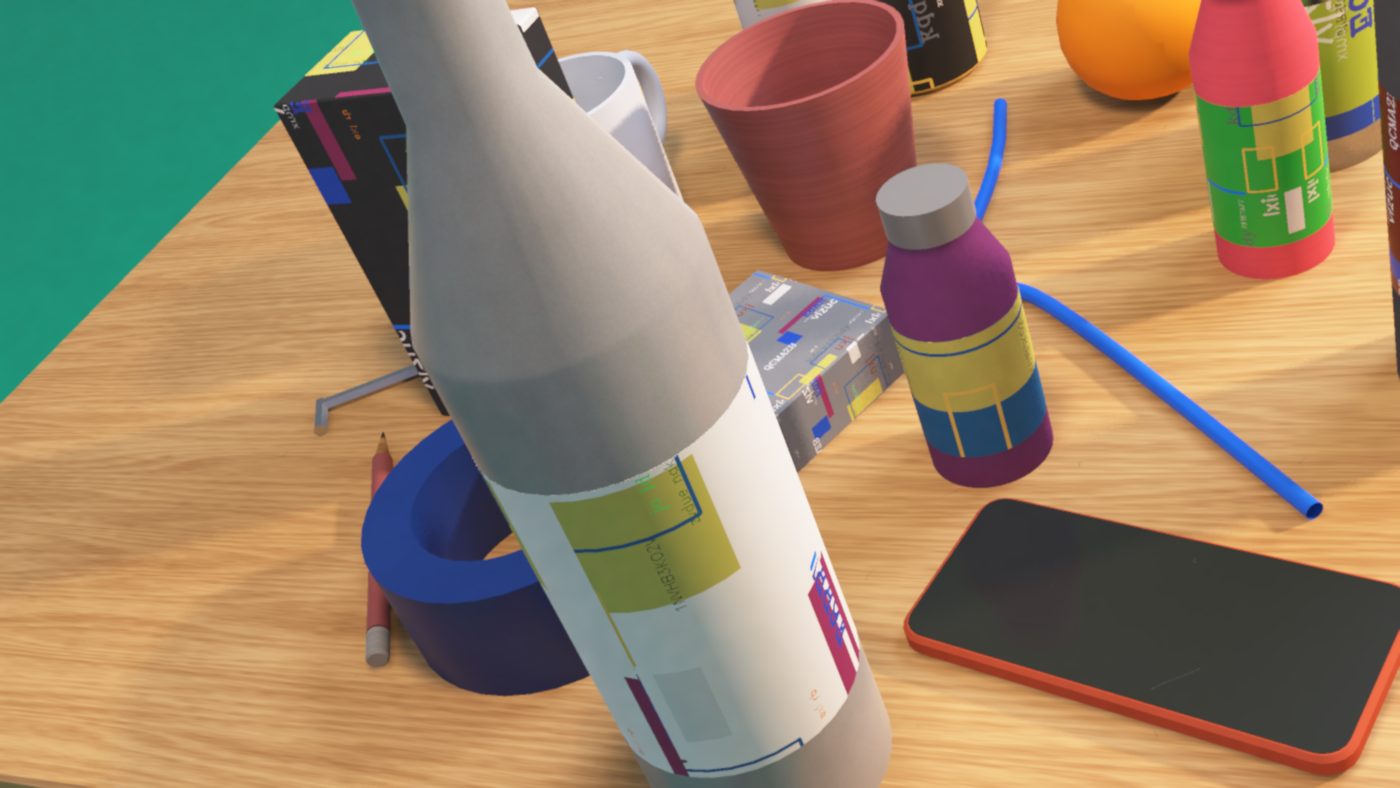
Estimate how far from the lens the bottle at pixel [961, 331] is. I need it in centimeters. Round it. Answer in a sentence.
Answer:
The distance from the camera to the bottle at pixel [961, 331] comes out to 50 cm.
Estimate how far from the lens the phone at pixel [1168, 631] is. I need it in centimeters. Round it. Answer in a sentence.
Answer:
The distance from the camera to the phone at pixel [1168, 631] comes out to 46 cm.
Estimate how far from the lens the hex key at pixel [359, 395] is. I need it in centimeters. Round it. Use a full sentence.
Answer:
The distance from the camera to the hex key at pixel [359, 395] comes out to 72 cm.
Estimate how far from the lens the cup at pixel [820, 136] is. I need it in centimeters. Round it. Answer in a sentence.
Answer:
The distance from the camera to the cup at pixel [820, 136] comes out to 63 cm.
Estimate how far from the lens the spot at pixel [1399, 556] is. I need it in centimeters. Round it. Answer in a sentence.
Answer:
The distance from the camera to the spot at pixel [1399, 556] comes out to 46 cm.
Estimate how far from the lens the spot at pixel [317, 764] is. I need it in centimeters. Round it. Answer in a sentence.
Answer:
The distance from the camera to the spot at pixel [317, 764] comes out to 54 cm.
the spot at pixel [641, 343] vs the spot at pixel [314, 5], which is further away
Use a full sentence.
Answer:
Of the spot at pixel [641, 343] and the spot at pixel [314, 5], the one sitting further away is the spot at pixel [314, 5].
